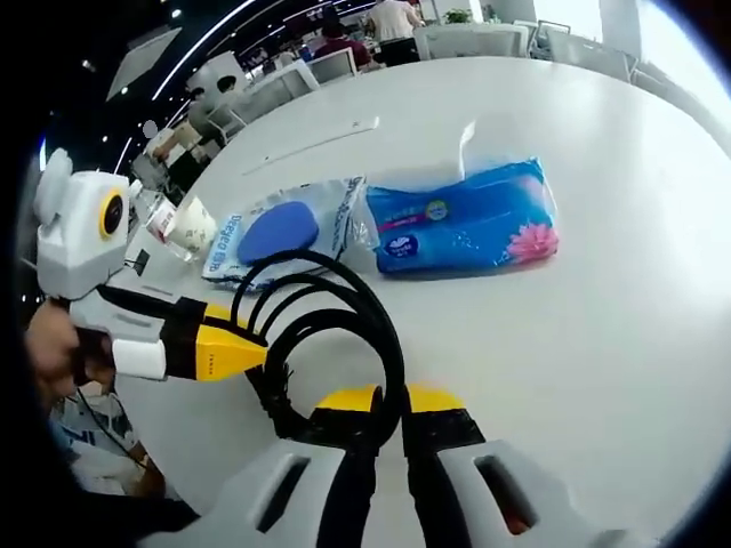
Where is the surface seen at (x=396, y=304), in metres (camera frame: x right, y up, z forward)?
(0.010, -0.020, 0.180)

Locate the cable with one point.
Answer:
(323, 260)

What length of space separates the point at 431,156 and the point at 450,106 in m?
0.17

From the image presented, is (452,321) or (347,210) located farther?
(347,210)

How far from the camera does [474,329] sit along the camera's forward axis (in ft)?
0.51

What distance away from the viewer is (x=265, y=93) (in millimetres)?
749

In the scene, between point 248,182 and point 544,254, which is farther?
point 248,182

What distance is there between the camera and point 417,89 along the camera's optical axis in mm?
414

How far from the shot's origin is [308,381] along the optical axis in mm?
168

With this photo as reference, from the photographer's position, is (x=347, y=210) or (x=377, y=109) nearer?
(x=347, y=210)

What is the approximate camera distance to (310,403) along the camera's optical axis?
0.522 feet

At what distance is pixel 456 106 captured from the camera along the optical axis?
0.32 m

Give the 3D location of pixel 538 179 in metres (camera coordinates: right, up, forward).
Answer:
(0.113, 0.071, 0.138)

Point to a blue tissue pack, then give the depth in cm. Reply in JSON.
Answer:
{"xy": [470, 223], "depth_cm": 16.3}

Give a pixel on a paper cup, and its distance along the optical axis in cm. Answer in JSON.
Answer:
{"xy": [194, 223], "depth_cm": 24.7}

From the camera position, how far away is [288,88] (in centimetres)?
75.4

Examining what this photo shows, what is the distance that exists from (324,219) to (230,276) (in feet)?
0.45

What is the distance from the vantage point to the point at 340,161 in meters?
0.31

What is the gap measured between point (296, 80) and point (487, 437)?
3.966 feet

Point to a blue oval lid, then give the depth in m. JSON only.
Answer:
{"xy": [281, 228], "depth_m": 0.253}

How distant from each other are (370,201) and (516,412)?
184 mm
